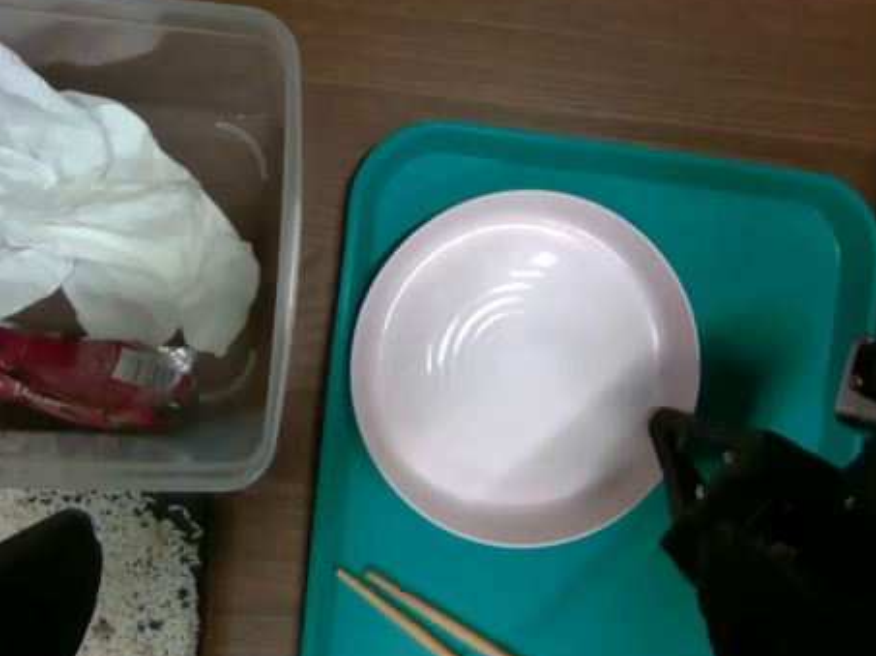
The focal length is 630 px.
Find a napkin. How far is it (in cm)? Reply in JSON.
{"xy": [74, 206], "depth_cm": 29.2}
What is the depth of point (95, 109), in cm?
29.4
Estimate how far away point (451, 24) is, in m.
0.341
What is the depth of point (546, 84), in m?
0.347
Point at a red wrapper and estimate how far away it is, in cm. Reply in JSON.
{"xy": [43, 368], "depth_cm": 30.5}
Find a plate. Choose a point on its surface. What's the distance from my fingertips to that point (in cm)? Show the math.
Where the fingertips would meet: pixel (395, 545), depth ≈ 9.5 cm
Plate: pixel (517, 362), depth ≈ 34.4 cm
Forward = object depth - fingertip depth = 34.4 - 9.5 = 24.9 cm
Right of the fingertips ≈ 6.4 cm
Down from the fingertips ≈ -1.2 cm
Distance = √(forward² + right² + down²) = √(24.9² + 6.4² + (-1.2)²) = 25.7 cm
